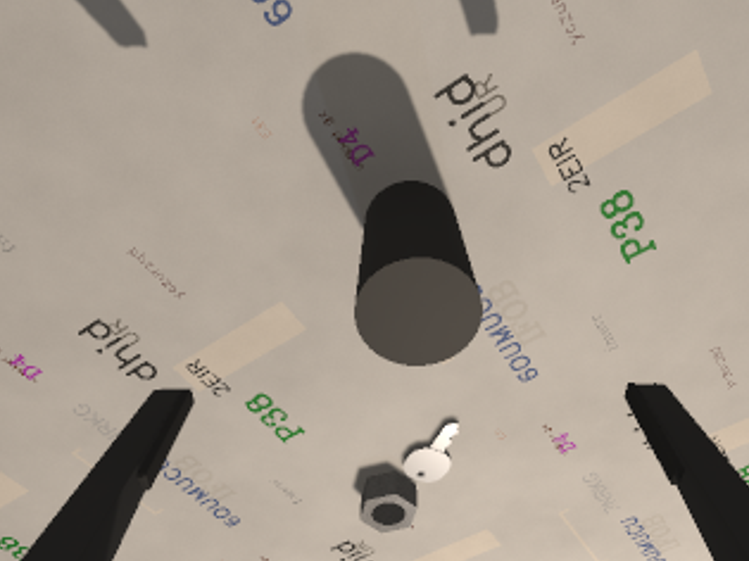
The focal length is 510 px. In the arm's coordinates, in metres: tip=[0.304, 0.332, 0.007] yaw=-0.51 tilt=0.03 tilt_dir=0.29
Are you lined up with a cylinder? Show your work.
Cylinder: at (414, 279)
Where the gripper would land: (405, 313)
Offset right in the picture: about 0.002 m
Offset up in the picture: about 0.010 m
Picture right, in the arm's axes = (cos(yaw), sin(yaw)) = (cos(-0.51), sin(-0.51)) = (0.873, -0.488)
Picture up, in the arm's axes = (-sin(yaw), cos(yaw)) = (0.488, 0.873)
Move = offset right * picture right + offset up * picture up = 0.002 * (0.873, -0.488) + 0.010 * (0.488, 0.873) = (0.007, 0.008) m
Goal = tip + move = (0.304, 0.332) + (0.007, 0.008) = (0.311, 0.340) m
Length of the move = sqrt(0.007^2 + 0.008^2) = 0.011 m
Lined up (within 0.02 m)? 0.011 < 0.02, so yes
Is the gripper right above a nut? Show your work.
Nut: at (388, 490)
Where the gripper would land: (405, 313)
Offset right in the picture: about -0.009 m
Offset up in the picture: about -0.136 m
Picture right, in the arm's axes = (cos(yaw), sin(yaw)) = (cos(-0.51), sin(-0.51)) = (0.873, -0.488)
Picture up, in the arm's axes = (-sin(yaw), cos(yaw)) = (0.488, 0.873)
Move = offset right * picture right + offset up * picture up = -0.009 * (0.873, -0.488) + (-0.136) * (0.488, 0.873) = (-0.074, -0.114) m
Goal = tip + move = (0.304, 0.332) + (-0.074, -0.114) = (0.230, 0.218) m
Length of the move = sqrt((-0.074)^2 + (-0.114)^2) = 0.136 m
Lined up (within 0.02 m)? 0.136 >= 0.02, so no
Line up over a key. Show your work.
Key: at (431, 455)
Where the gripper would land: (405, 313)
Offset right in the picture: about 0.012 m
Offset up in the picture: about -0.120 m
Picture right, in the arm's axes = (cos(yaw), sin(yaw)) = (cos(-0.51), sin(-0.51)) = (0.873, -0.488)
Picture up, in the arm's axes = (-sin(yaw), cos(yaw)) = (0.488, 0.873)
Move = offset right * picture right + offset up * picture up = 0.012 * (0.873, -0.488) + (-0.120) * (0.488, 0.873) = (-0.048, -0.111) m
Goal = tip + move = (0.304, 0.332) + (-0.048, -0.111) = (0.256, 0.221) m
Length of the move = sqrt((-0.048)^2 + (-0.111)^2) = 0.121 m
Lined up already (within 0.02 m)? 0.121 >= 0.02, so no
